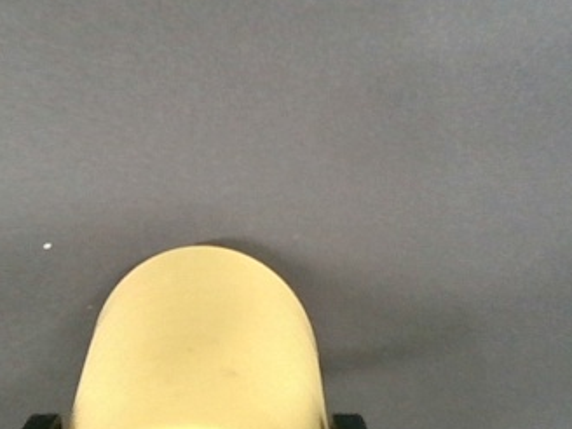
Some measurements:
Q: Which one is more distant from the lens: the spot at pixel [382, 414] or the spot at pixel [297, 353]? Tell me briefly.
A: The spot at pixel [382, 414] is deeper.
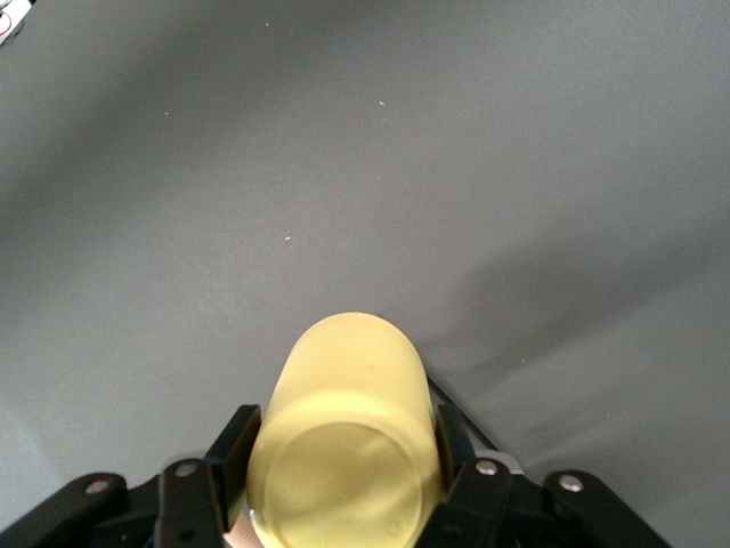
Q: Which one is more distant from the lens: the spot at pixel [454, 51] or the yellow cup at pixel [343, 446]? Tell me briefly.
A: The spot at pixel [454, 51] is deeper.
